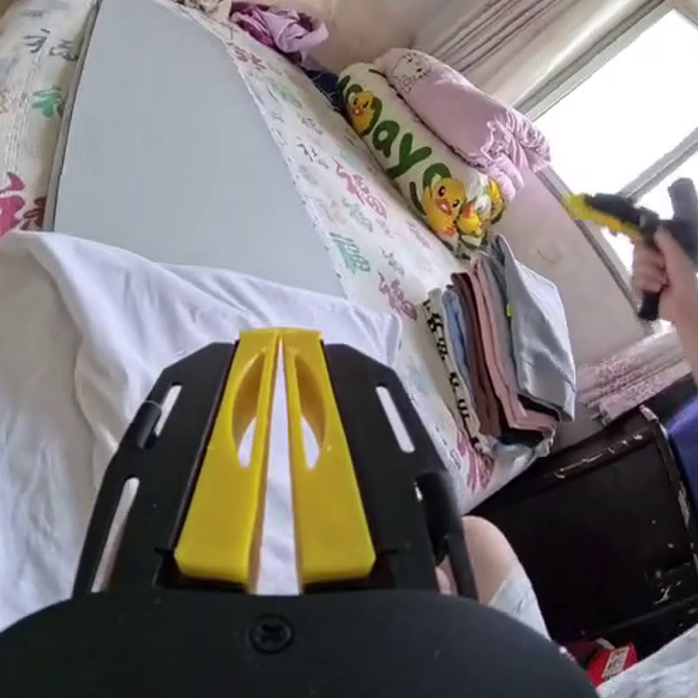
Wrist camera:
### Give the range difference of the spot at pixel 574,31 relative to the spot at pixel 202,409. Give it in cm. Format: JSON
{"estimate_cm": 148.5}

### The spot at pixel 113,296 closer than the spot at pixel 519,372? Format: JSON
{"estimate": true}

### Guess how far the spot at pixel 288,203 is from the lens. Give it in cm. Format: JSON
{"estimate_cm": 71.2}

### please estimate depth for the spot at pixel 222,71
Give it in cm. Format: JSON
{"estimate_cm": 91.4}

### So how far is the spot at pixel 288,203 from the spot at pixel 202,409 in cm? Format: JSON
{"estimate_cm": 69.4}

### the depth at the spot at pixel 45,127 in cm? Format: JSON
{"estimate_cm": 37.5}

### How far are the spot at pixel 519,372 and the spot at pixel 113,296 from each other in cm? Format: JSON
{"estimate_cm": 80.8}

